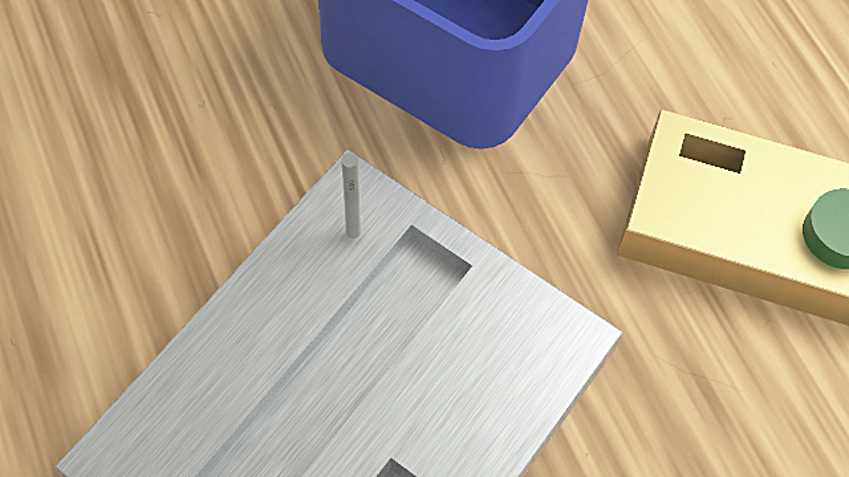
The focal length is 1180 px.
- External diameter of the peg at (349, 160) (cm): 0.6
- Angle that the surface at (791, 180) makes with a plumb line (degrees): 90
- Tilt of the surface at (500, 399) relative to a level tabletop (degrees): 0
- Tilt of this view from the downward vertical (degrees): 27
